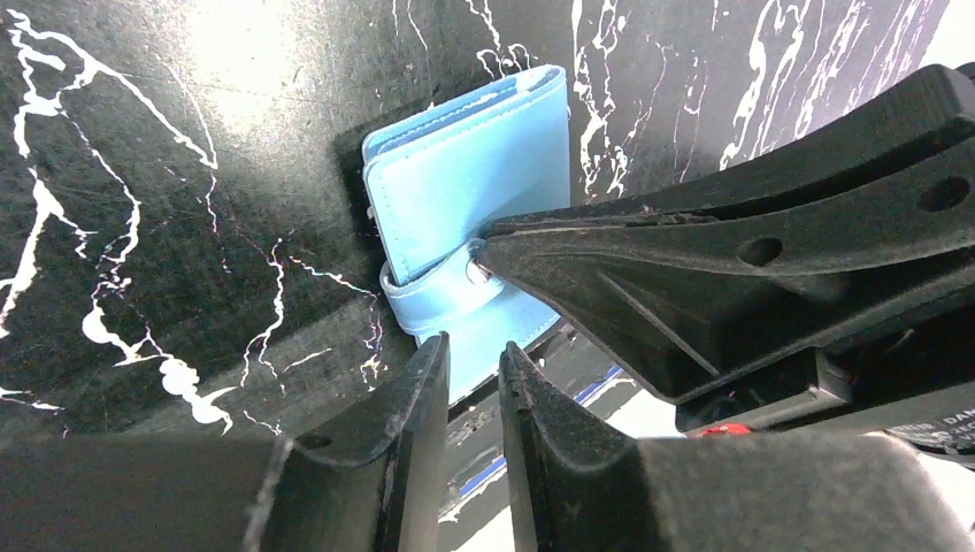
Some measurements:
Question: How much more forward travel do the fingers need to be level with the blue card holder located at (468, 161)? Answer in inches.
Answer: 1.5 inches

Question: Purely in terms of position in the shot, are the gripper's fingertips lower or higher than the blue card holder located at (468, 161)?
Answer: lower

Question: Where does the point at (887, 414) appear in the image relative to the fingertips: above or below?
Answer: below

